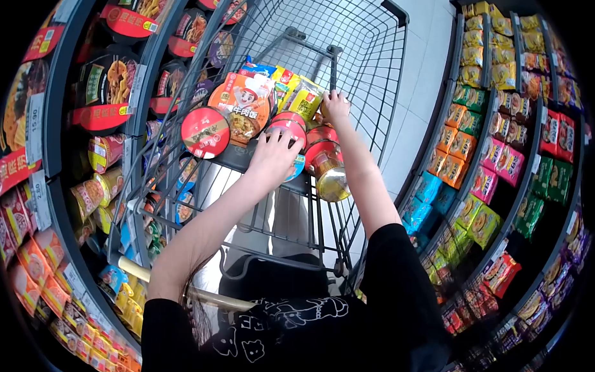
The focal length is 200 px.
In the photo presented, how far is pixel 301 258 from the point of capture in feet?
1.71

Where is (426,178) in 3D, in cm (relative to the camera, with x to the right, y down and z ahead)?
(86.2, -5.6, 111.1)

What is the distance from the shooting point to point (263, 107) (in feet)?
1.48

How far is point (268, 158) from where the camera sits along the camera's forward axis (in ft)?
1.03

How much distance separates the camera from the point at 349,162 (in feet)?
1.18

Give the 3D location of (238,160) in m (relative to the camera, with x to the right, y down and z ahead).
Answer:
(-0.145, -0.061, 0.464)

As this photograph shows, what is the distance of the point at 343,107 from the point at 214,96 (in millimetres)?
344

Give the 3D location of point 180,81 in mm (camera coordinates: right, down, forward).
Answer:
(-410, -370, 528)

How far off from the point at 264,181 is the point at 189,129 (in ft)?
0.72

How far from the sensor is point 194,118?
347mm

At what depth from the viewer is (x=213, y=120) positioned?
0.36m

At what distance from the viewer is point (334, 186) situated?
0.43 m

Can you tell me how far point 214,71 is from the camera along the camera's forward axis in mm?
832

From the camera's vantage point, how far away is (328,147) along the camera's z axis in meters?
0.51

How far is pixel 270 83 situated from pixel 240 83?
0.12m
